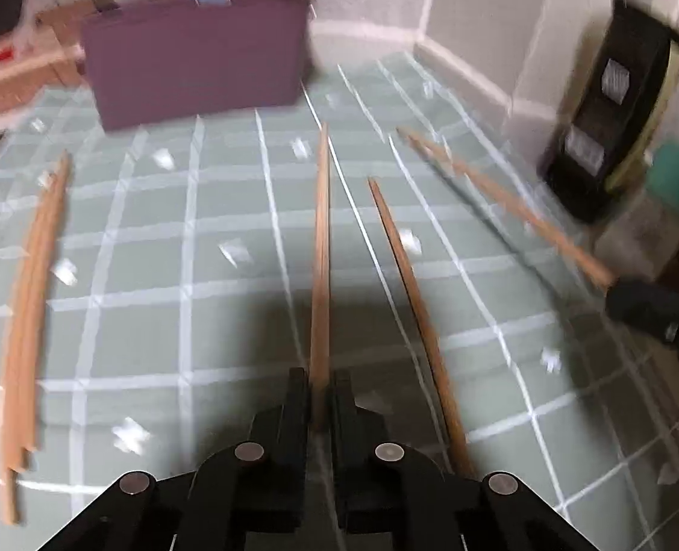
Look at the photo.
I'm trying to tell which is farther from the camera, the purple utensil bin seen at (193, 55) or the spot at pixel (140, 249).
Answer: The purple utensil bin seen at (193, 55).
i need the depth for the wooden chopstick seen at (322, 260)
Answer: Approximately 19.4cm.
Work out whether the spot at pixel (205, 420) or the spot at pixel (191, 498) is the more distant one.
Answer: The spot at pixel (205, 420).
